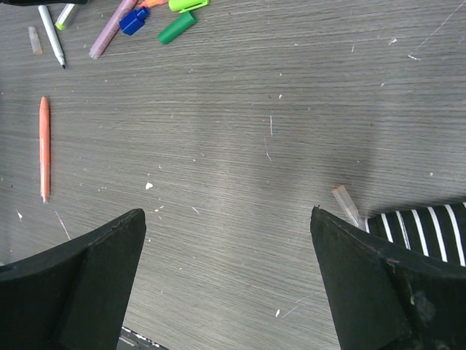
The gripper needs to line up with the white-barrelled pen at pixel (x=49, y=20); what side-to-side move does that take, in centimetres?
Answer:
22.1 cm to the left.
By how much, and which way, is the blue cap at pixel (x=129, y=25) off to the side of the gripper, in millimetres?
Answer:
98 mm to the left.
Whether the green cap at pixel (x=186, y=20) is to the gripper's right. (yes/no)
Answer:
No.
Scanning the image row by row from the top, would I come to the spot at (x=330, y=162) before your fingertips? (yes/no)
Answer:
Yes.
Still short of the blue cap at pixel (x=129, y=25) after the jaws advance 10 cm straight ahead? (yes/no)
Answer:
Yes.
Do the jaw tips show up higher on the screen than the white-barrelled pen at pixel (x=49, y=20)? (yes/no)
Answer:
No.
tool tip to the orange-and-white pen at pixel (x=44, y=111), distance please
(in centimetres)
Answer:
34.5 cm.
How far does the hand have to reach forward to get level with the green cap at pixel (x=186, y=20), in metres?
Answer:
0.193 m.
